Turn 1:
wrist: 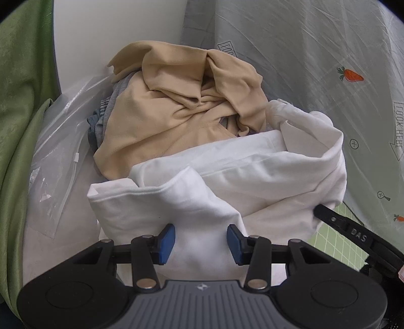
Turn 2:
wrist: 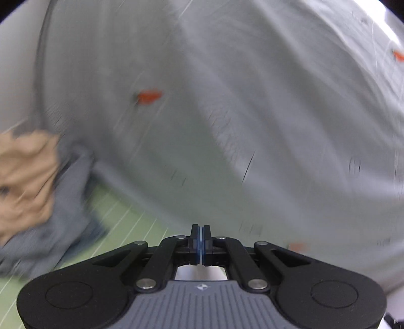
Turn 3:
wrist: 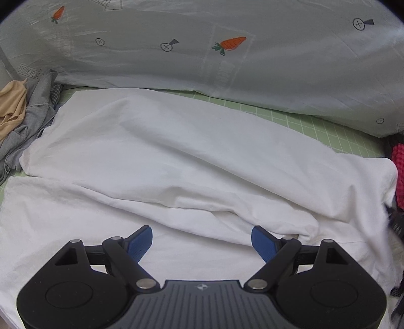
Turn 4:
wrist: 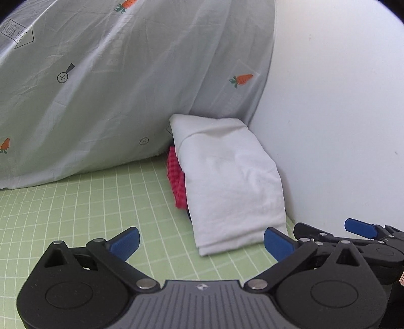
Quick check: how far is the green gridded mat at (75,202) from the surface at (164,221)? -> 20.8 centimetres
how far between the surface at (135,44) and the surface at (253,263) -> 51.1 centimetres
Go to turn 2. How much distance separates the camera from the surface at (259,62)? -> 24.7 centimetres
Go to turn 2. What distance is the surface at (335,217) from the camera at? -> 33.0 centimetres
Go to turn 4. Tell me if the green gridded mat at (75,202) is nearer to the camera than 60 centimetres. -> Yes
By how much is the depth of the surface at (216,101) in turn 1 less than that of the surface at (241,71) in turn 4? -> 19.1 centimetres
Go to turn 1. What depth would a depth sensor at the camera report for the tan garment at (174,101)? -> 25.1 centimetres
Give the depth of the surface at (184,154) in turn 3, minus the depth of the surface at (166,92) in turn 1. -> 6.0 centimetres
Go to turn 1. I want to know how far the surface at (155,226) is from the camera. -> 13.0 centimetres
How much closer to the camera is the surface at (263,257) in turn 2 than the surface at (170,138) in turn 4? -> 44.2 centimetres
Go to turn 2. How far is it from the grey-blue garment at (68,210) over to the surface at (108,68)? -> 31.9 centimetres
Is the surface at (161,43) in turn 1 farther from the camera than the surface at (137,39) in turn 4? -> No
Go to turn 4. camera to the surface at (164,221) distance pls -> 34.8 centimetres
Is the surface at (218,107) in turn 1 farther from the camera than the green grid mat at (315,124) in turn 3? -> No
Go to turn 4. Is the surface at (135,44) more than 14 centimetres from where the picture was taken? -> Yes
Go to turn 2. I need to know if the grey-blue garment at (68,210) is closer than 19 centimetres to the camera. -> No
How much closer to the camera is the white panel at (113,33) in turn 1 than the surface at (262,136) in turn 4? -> 19.3 centimetres
